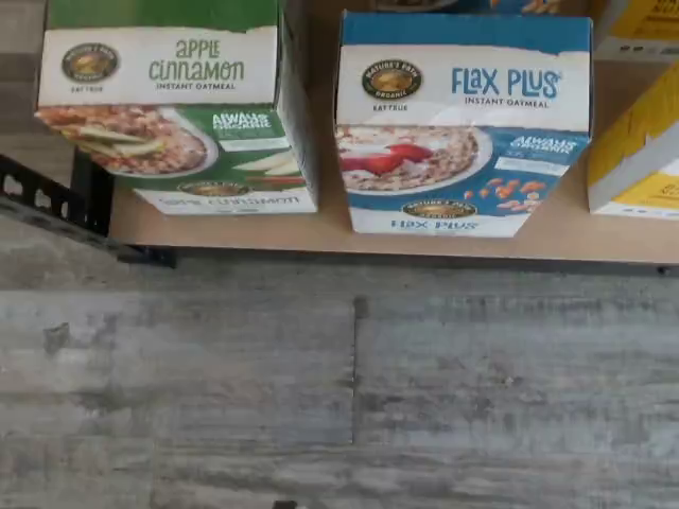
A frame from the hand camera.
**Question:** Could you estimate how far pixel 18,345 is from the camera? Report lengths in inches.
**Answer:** 23.8 in

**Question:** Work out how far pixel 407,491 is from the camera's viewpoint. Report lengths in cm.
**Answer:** 55.7 cm

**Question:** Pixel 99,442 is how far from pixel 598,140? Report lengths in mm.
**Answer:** 502 mm

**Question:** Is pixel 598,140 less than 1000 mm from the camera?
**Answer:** Yes

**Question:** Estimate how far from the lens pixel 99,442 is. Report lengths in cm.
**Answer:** 58.6 cm

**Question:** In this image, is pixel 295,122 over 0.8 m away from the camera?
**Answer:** No

